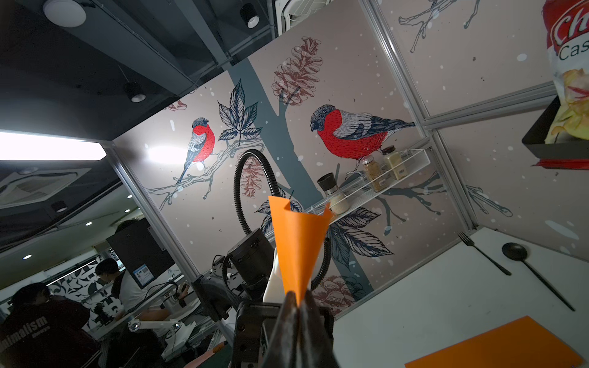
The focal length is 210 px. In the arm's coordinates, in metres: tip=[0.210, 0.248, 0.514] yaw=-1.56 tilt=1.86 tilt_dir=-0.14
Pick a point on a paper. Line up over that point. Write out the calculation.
Paper: at (298, 249)
Going straight down, the gripper lands at: (296, 299)
Gap right in the image ≈ 0.012 m
Gap up in the image ≈ -0.007 m (as if seen from straight overhead; perspective puts the point's pixel above the landing spot)
Image right, in the arm's axes = (cos(yaw), sin(yaw)) = (cos(-1.56), sin(-1.56)) = (0.011, -1.000)
Image up, in the arm's axes = (-sin(yaw), cos(yaw)) = (1.000, 0.011)
Move = gap right · image right + gap up · image up = 0.012 · (0.011, -1.000) + (-0.007) · (1.000, 0.011) = (-0.007, -0.012) m
Goal = tip + move = (0.210, 0.248) + (-0.007, -0.012) = (0.203, 0.236) m
Distance to move = √((-0.007)² + (-0.012)²) = 0.014 m
Lined up already (within 0.02 m)? 0.014 < 0.02, so yes
